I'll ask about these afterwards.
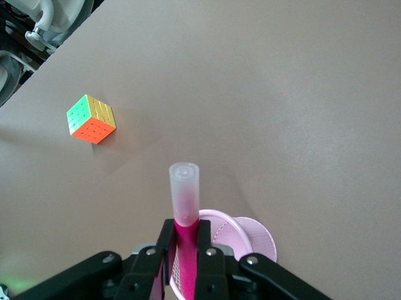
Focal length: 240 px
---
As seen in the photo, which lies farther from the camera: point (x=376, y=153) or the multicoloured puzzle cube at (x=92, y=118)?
the multicoloured puzzle cube at (x=92, y=118)

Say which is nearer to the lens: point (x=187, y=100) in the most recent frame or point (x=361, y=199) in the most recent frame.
point (x=361, y=199) in the most recent frame

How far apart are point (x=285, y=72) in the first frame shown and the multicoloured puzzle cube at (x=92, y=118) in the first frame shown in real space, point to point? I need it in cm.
about 32.6 cm

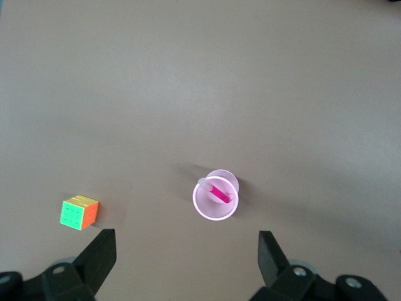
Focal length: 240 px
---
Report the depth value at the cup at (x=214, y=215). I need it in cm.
about 49.3 cm

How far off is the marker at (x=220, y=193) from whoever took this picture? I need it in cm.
about 51.8 cm

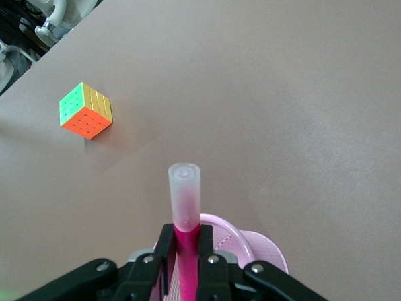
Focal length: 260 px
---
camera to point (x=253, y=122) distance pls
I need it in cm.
about 30.8 cm

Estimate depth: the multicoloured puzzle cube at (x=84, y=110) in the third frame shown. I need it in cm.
about 41.1 cm

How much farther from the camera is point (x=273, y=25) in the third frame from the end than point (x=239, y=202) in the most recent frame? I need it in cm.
7.4 cm

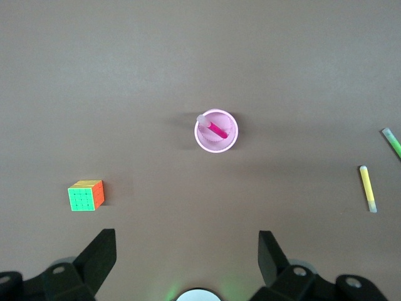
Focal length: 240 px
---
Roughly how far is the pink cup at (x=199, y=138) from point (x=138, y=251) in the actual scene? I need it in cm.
about 38.5 cm

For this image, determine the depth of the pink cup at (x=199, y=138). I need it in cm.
about 51.5 cm

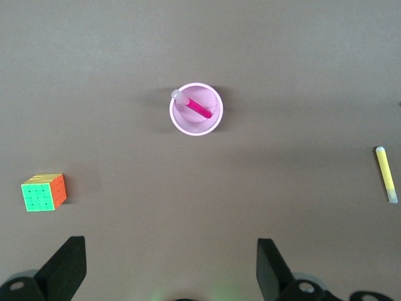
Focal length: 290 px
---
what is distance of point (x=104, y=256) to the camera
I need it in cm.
about 67.2 cm

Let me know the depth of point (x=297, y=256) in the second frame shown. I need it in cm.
about 55.1 cm

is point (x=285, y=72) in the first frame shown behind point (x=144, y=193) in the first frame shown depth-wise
no

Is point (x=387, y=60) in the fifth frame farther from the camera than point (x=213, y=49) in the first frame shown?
yes

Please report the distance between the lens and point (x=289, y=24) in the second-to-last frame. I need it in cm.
about 53.8 cm

